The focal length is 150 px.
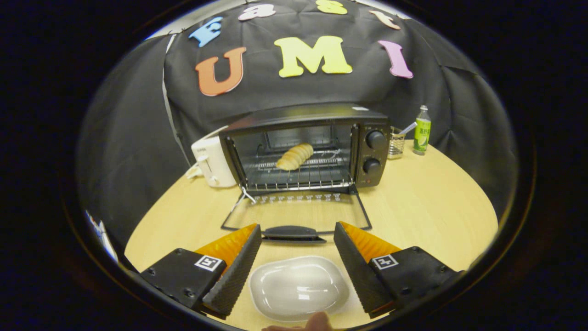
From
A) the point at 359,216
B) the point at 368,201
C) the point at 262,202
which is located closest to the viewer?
the point at 359,216

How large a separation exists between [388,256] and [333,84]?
27.47 inches

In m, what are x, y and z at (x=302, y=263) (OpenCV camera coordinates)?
(0.007, 0.163, 0.176)

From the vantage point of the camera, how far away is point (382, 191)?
0.960 ft

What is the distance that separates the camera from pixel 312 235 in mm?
179

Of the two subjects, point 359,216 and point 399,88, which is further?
point 399,88

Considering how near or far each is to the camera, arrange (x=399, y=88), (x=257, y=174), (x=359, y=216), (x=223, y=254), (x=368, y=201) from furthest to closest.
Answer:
(x=399, y=88)
(x=257, y=174)
(x=368, y=201)
(x=359, y=216)
(x=223, y=254)

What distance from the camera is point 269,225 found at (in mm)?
253

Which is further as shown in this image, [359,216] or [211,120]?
[211,120]

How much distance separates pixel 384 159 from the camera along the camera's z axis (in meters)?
0.254

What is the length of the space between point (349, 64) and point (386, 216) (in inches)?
28.26

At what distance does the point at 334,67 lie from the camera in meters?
0.506

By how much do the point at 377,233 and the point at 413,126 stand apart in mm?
378

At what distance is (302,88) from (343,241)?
660mm

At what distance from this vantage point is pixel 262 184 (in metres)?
0.322

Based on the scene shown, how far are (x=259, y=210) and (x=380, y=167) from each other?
26.1 cm

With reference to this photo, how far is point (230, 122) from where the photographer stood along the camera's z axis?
0.632 m

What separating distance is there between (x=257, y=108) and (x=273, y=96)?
0.093 meters

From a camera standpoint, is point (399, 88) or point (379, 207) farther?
point (399, 88)

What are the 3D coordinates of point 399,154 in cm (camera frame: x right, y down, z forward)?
(33.7, -5.0, 40.3)

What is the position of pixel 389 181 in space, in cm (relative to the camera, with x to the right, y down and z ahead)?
(22.7, 3.9, 31.7)

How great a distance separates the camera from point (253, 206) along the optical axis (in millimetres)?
301

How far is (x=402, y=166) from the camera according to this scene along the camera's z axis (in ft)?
1.194
